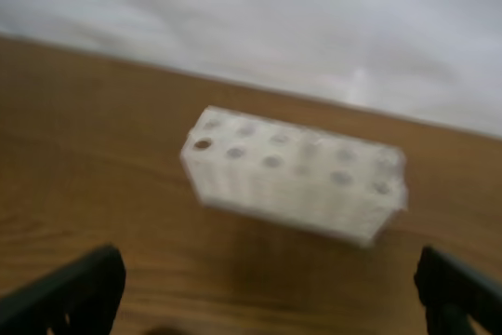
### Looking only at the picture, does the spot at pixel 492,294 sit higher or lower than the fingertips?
The spot at pixel 492,294 is lower in the picture.

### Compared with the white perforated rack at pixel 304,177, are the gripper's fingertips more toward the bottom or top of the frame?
The gripper's fingertips are nearer the bottom of the frame than the white perforated rack at pixel 304,177.

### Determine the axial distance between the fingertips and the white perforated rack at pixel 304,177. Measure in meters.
That'd be 0.138 meters.

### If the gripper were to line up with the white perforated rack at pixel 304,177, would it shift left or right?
Pretty sure it's right.

